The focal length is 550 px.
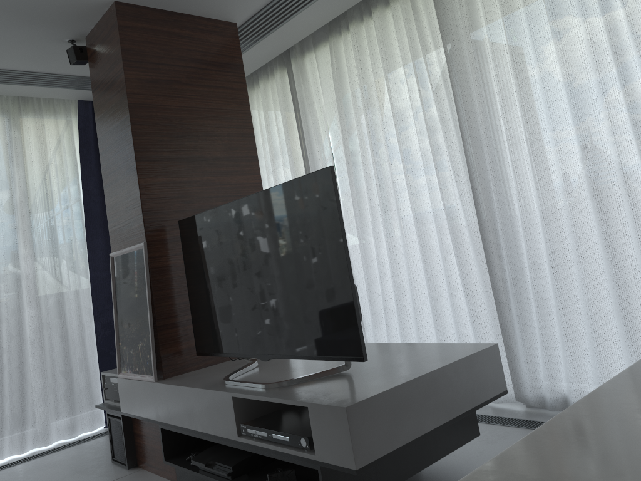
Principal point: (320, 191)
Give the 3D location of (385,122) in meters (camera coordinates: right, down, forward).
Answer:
(0.42, -0.45, 3.60)

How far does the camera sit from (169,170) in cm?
305

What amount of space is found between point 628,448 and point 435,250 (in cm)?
295

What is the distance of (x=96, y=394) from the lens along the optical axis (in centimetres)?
418

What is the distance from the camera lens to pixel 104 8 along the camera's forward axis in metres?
3.11

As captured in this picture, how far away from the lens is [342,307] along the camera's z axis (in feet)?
6.56

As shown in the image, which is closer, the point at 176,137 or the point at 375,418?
the point at 375,418

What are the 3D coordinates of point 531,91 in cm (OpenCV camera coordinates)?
(108, -51, 282)

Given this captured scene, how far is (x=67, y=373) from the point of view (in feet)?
13.2

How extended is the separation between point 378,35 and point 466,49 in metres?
0.66

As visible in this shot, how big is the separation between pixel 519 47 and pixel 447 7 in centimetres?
55

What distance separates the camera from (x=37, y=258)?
407cm

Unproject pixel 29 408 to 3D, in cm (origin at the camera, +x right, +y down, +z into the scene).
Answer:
(-203, 151, 385)

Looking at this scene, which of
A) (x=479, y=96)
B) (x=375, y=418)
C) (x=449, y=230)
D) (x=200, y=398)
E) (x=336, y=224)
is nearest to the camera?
(x=375, y=418)

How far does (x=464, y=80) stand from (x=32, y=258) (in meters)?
3.26

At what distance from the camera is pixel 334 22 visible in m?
3.92

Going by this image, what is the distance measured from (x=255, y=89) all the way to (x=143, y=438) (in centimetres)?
279

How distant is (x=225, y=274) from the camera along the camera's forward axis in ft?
8.50

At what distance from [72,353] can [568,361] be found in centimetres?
339

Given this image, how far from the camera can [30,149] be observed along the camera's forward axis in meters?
4.24

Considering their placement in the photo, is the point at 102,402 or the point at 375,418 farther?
the point at 102,402

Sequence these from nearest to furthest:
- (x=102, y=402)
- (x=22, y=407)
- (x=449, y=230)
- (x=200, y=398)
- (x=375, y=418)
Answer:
(x=375, y=418), (x=200, y=398), (x=449, y=230), (x=22, y=407), (x=102, y=402)

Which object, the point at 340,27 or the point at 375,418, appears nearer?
the point at 375,418
